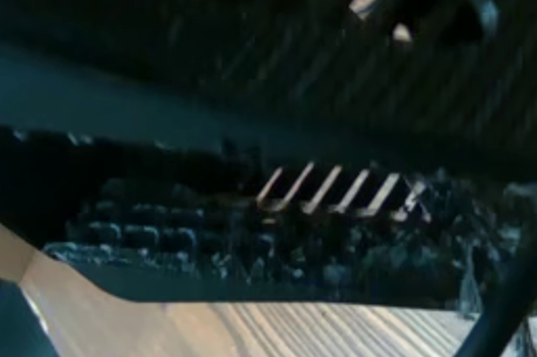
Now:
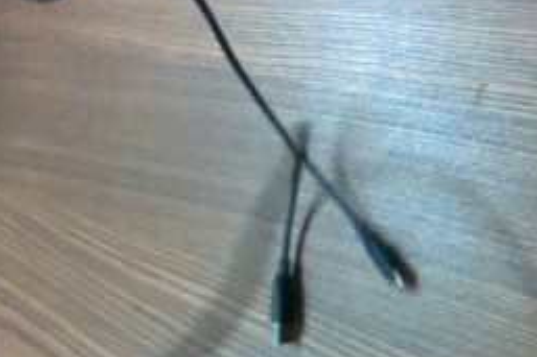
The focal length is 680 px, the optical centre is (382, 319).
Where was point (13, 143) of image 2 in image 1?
hidden
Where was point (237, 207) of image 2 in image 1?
hidden
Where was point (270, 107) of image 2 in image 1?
hidden
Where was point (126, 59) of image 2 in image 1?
hidden
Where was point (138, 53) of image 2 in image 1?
hidden
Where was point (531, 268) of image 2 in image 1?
out of view
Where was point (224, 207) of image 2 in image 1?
hidden
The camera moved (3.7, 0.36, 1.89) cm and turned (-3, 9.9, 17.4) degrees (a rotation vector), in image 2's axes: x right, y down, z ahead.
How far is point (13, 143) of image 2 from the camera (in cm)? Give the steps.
Same point in image 1: hidden, so can't triangulate
Depth by eye ≈ 53.3 cm
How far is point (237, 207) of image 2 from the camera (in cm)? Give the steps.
Same point in image 1: hidden, so can't triangulate
Depth by eye ≈ 41.1 cm
